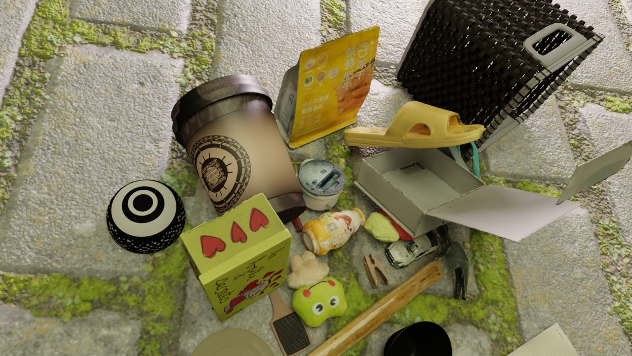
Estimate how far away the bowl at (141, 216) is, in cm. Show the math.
Edges: (106, 216), (185, 216)
Actual size parallel to the image plane ≈ 12.5 cm
Apparent size = 185 - 106 = 79 px
Focal length ≈ 450 px
Depth = focal length * actual size / apparent size = 450 * 12.5 / 79 = 71.2 cm
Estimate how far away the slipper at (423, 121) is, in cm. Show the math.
Edges: (345, 130), (485, 129)
Actual size parallel to the image plane ≈ 24.9 cm
Apparent size = sqrt((485 - 345)^2 + (130 - 129)^2) = 140 px
Depth = focal length * actual size / apparent size = 450 * 24.9 / 140 = 80.0 cm
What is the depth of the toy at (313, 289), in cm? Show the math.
Edges: (292, 255), (323, 322)
Actual size parallel to the image plane ≈ 11.7 cm
Apparent size = sqrt((323 - 292)^2 + (322 - 255)^2) = 74 px
Depth = focal length * actual size / apparent size = 450 * 11.7 / 74 = 71.1 cm
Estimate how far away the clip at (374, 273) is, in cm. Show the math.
Edges: (365, 255), (377, 287)
Actual size parallel to the image plane ≈ 5.8 cm
Apparent size = sqrt((377 - 365)^2 + (287 - 255)^2) = 34 px
Depth = focal length * actual size / apparent size = 450 * 5.8 / 34 = 76.8 cm
